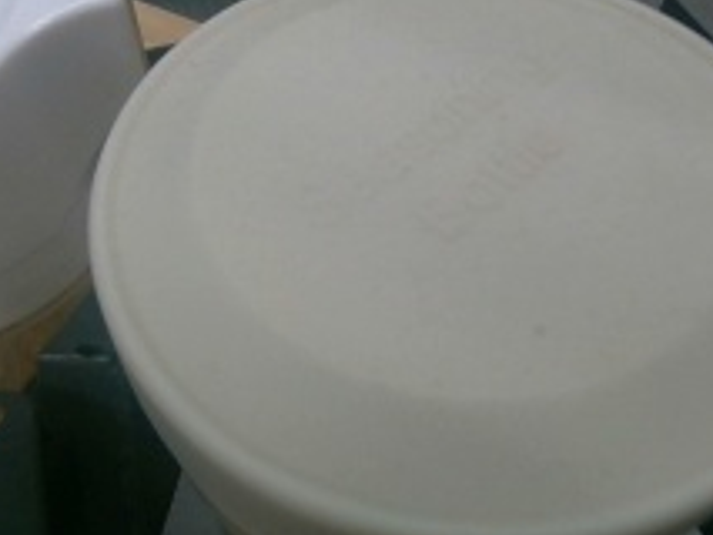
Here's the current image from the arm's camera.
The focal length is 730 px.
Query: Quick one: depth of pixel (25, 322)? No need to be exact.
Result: The camera is 121 millimeters from pixel (25, 322).
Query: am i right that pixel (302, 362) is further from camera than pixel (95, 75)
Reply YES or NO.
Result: NO.
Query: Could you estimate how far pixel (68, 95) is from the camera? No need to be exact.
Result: Estimated at 98 millimeters.
